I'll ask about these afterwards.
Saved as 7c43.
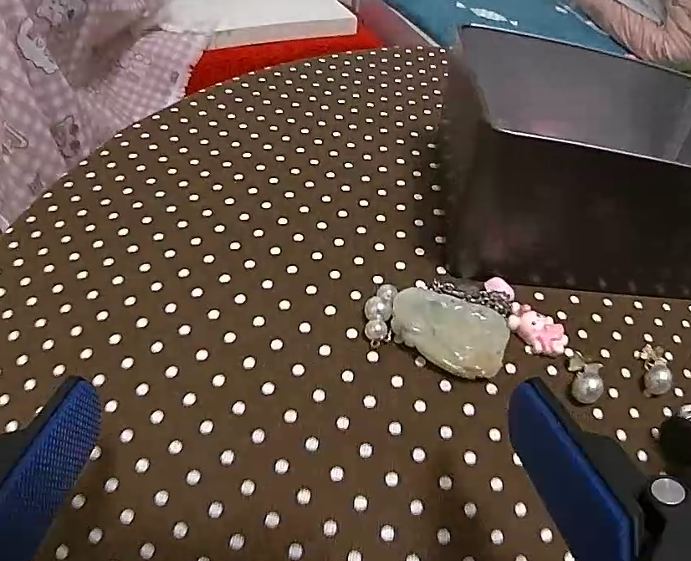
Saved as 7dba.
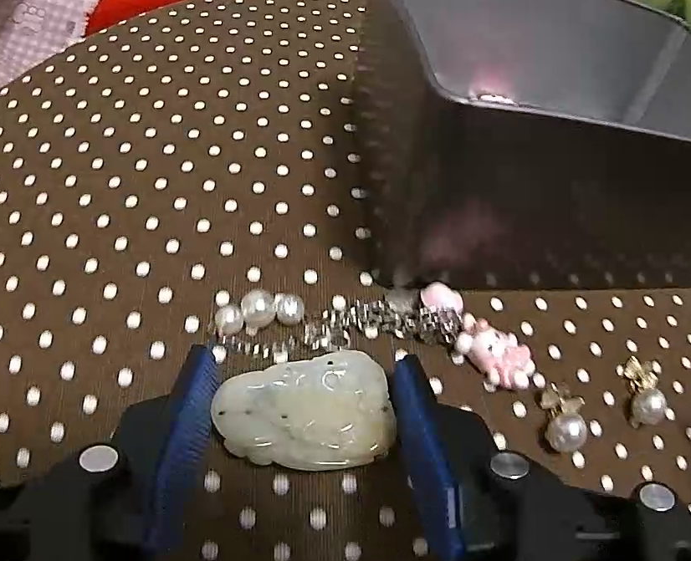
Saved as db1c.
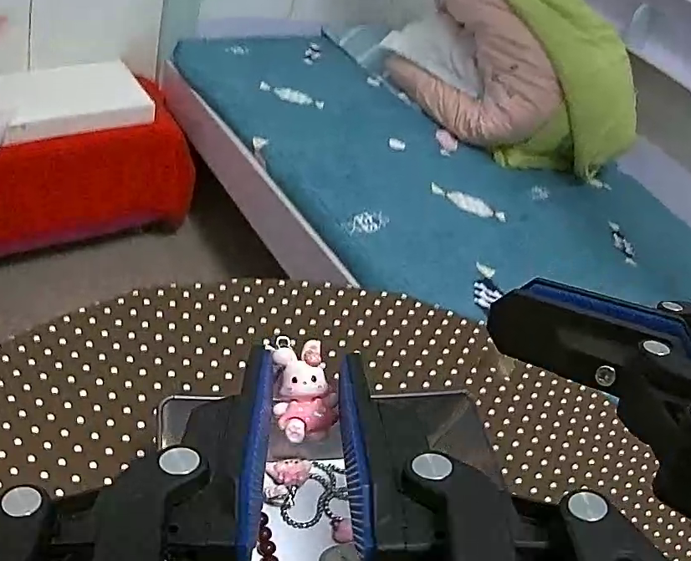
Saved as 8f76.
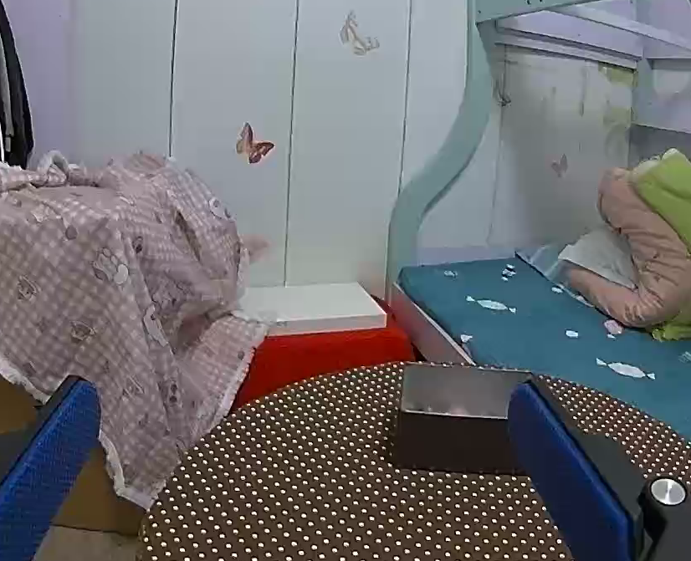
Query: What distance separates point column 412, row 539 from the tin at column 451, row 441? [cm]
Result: The segment joining point column 412, row 539 and the tin at column 451, row 441 has a length of 10.4 cm.
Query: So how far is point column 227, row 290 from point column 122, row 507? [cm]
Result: Taking depth into account, point column 227, row 290 and point column 122, row 507 are 66.9 cm apart.
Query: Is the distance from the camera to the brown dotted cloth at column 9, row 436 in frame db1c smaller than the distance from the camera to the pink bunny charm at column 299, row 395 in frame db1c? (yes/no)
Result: No
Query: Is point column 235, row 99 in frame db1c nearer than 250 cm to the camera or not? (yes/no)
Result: Yes
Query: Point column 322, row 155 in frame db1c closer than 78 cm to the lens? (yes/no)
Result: No
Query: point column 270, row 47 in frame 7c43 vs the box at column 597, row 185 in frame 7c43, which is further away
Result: Measured from the camera, the farther of point column 270, row 47 in frame 7c43 and the box at column 597, row 185 in frame 7c43 is point column 270, row 47 in frame 7c43.
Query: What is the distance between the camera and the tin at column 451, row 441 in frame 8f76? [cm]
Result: Measured from the camera, the tin at column 451, row 441 in frame 8f76 is 45.5 cm away.
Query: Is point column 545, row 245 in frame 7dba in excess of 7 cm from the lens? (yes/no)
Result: Yes
